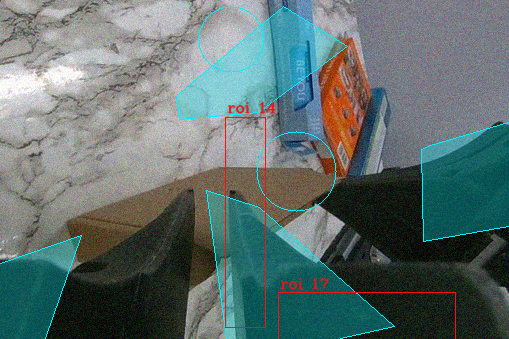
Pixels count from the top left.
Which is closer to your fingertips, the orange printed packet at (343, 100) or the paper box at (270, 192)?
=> The paper box
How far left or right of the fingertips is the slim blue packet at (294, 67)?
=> 8 cm to the right
